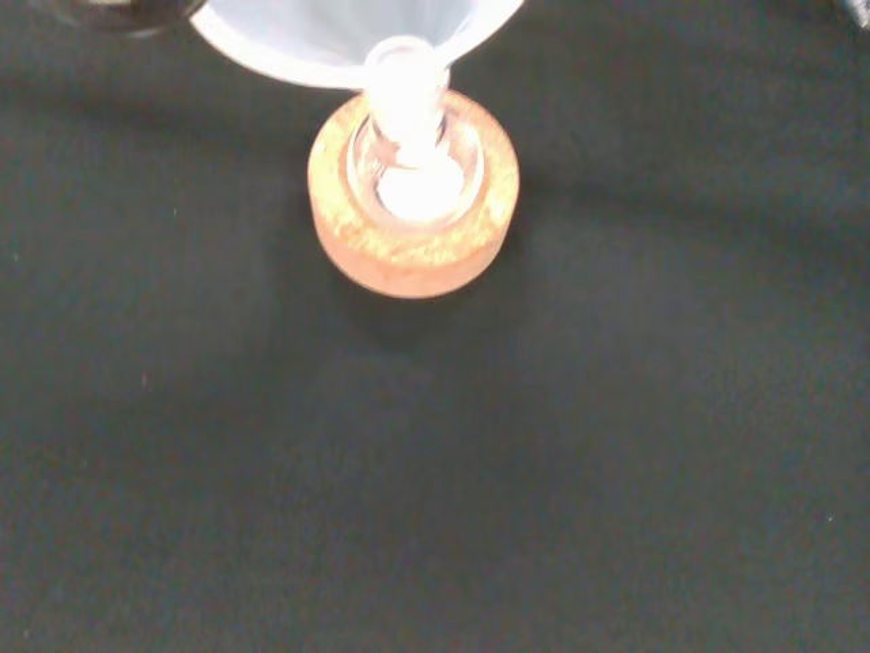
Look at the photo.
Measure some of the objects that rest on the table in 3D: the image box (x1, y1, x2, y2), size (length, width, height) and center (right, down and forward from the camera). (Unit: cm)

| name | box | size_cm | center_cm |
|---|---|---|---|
| round cork ring | [309, 91, 519, 299] | [7.8, 7.3, 2.9] | [-0.8, -4.8, 32.3] |

